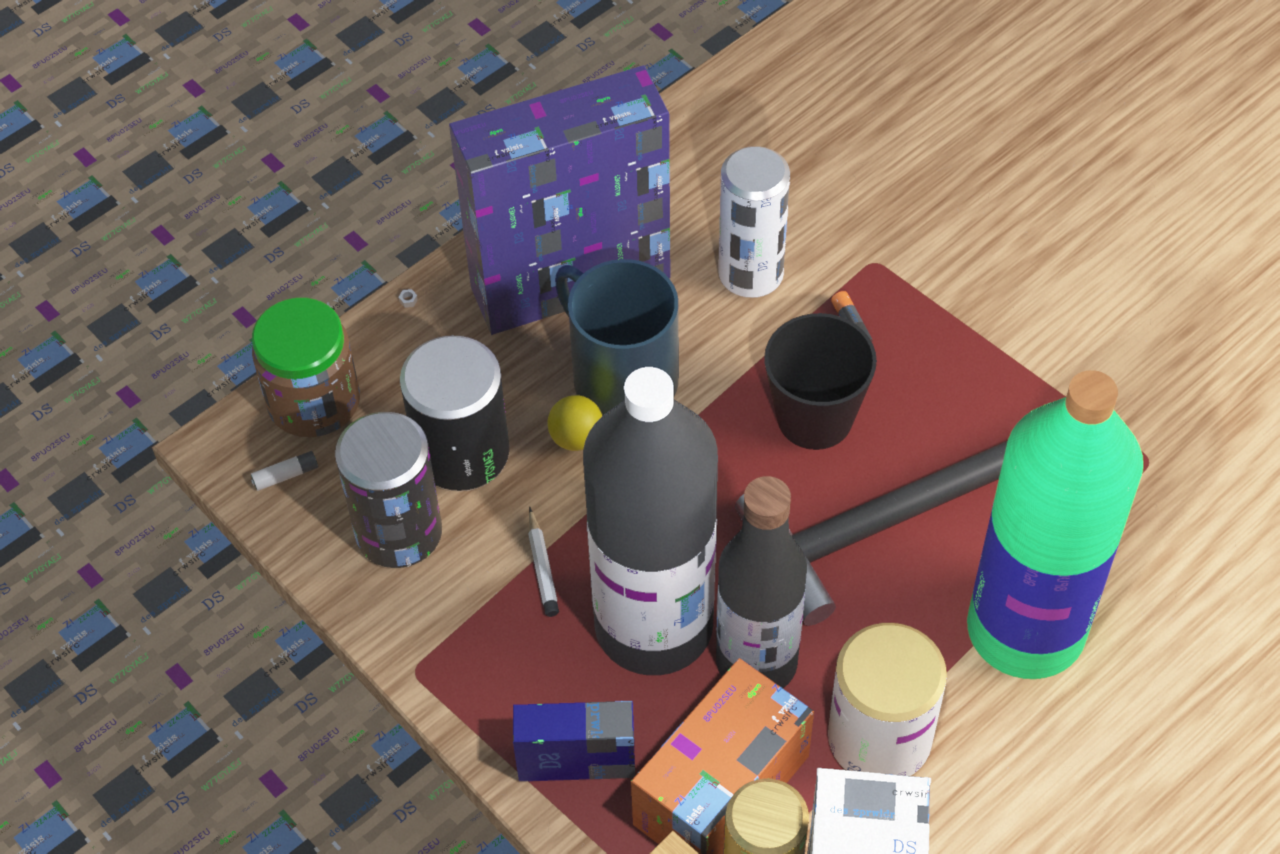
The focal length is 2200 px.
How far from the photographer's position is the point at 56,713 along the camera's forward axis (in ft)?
8.13

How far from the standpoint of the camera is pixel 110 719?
2.47 metres

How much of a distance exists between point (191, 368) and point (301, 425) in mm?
1077

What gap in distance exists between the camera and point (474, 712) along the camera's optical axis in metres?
1.59

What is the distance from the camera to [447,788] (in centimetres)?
242.0

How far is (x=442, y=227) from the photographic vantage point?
284.5 cm

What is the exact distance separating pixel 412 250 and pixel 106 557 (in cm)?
56.1

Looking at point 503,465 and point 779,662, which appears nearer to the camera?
point 779,662

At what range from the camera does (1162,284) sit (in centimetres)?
178.6

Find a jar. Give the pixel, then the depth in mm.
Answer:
[305, 367], 1640 mm

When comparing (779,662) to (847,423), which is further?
(847,423)

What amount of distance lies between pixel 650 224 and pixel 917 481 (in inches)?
11.49

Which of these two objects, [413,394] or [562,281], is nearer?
[413,394]

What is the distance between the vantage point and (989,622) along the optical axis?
1.56 meters

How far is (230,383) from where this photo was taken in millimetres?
2718

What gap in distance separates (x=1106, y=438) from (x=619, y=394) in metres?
0.44

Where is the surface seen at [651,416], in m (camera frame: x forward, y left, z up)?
(1.364, -0.007, 0.007)

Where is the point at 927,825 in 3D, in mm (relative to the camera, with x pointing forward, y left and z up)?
(1310, -171, -237)
